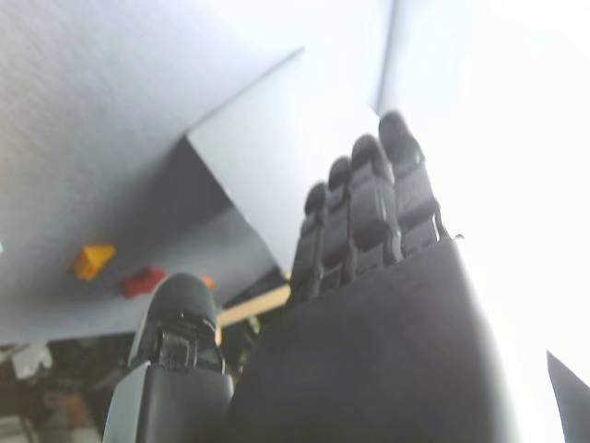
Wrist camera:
In camera coordinates, the spot at x=256, y=25 has a depth of 23.4 cm.
The vector from the spot at x=38, y=34 to the spot at x=312, y=141 has a length of 18.2 cm.
The camera is separated from the spot at x=137, y=131 by 24.5 cm.
The picture puts the spot at x=133, y=275 at a depth of 43.1 cm.
Looking at the spot at x=426, y=80 and the spot at x=38, y=34, the camera sits closer to the spot at x=38, y=34.
